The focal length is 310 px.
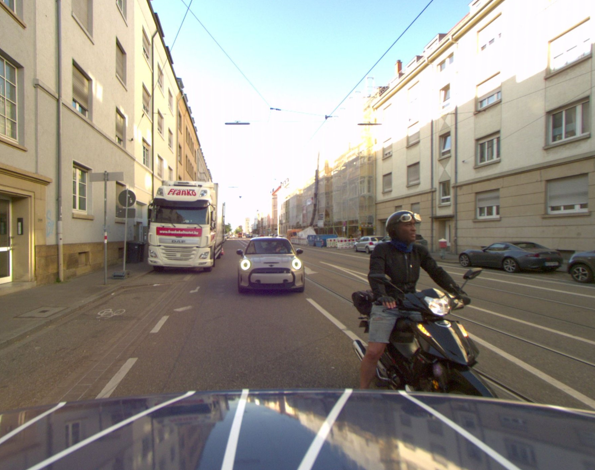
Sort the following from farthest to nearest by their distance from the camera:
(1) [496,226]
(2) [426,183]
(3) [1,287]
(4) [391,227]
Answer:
1. (4) [391,227]
2. (2) [426,183]
3. (1) [496,226]
4. (3) [1,287]

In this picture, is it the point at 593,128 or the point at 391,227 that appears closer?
the point at 593,128

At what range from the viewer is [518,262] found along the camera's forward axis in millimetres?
13373

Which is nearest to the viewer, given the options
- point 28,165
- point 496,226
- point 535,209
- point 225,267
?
point 28,165

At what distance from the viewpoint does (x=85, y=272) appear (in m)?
9.75

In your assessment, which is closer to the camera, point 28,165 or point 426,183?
point 28,165

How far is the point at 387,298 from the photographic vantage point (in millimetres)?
2748

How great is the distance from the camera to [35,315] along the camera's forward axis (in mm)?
5165

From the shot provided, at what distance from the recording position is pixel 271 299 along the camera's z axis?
7.53 metres

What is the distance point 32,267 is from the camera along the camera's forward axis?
685cm

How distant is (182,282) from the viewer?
394 inches

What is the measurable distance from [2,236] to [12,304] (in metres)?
2.38

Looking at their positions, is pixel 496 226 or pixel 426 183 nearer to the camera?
pixel 496 226

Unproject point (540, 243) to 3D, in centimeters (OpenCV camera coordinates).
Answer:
(1128, 42, 1692)

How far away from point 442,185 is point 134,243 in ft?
68.8

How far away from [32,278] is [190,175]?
99.3ft

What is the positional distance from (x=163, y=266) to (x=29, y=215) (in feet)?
15.2

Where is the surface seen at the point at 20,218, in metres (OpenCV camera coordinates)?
(-7.04, -0.42, 6.64)

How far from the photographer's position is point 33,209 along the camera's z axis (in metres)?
6.92

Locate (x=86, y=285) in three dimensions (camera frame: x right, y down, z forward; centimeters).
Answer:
(-640, 154, 821)

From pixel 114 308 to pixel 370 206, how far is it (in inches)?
1140

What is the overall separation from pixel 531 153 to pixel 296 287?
16.0 metres

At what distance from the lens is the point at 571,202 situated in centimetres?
1583
